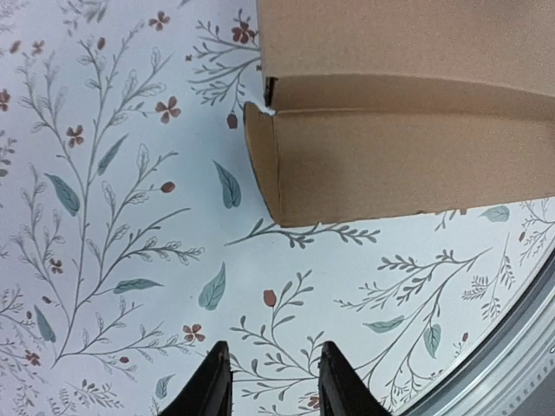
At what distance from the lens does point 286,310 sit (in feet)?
0.548

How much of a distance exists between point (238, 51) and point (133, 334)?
0.184 metres

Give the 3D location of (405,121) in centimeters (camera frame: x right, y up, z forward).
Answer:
(7.3, 4.6, 15.0)

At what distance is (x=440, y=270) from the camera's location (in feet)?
0.550

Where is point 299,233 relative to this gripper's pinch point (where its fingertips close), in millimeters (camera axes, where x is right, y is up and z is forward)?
(13, 36, 67)

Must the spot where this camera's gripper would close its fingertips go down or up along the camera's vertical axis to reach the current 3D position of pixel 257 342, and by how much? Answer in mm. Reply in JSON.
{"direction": "down", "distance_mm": 34}

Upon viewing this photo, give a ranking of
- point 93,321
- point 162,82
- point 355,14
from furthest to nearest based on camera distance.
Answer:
1. point 93,321
2. point 162,82
3. point 355,14

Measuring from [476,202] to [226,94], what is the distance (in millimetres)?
165

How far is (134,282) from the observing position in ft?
0.529

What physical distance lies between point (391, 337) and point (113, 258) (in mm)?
185

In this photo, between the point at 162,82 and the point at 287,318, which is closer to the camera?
the point at 162,82

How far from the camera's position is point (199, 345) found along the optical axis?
0.169m

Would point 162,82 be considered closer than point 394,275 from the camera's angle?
Yes

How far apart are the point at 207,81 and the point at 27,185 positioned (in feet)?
0.455

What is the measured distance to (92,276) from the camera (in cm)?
16.0

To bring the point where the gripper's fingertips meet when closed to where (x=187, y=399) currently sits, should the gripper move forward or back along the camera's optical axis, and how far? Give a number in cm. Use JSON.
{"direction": "back", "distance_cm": 3.4}

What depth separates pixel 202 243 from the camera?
0.159 m

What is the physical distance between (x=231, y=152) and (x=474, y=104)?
0.435 feet

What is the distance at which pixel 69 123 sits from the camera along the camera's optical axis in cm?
14.4

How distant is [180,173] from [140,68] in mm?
65

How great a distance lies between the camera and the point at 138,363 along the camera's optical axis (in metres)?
0.171

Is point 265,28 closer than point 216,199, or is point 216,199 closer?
point 265,28

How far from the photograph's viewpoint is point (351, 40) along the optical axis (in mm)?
87

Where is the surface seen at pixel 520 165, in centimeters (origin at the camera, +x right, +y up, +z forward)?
(17.4, 2.7, 15.9)

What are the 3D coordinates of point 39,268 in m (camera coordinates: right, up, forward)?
(-0.164, -0.045, 0.158)

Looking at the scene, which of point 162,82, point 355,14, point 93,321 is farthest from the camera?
point 93,321

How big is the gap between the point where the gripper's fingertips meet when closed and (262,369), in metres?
0.099
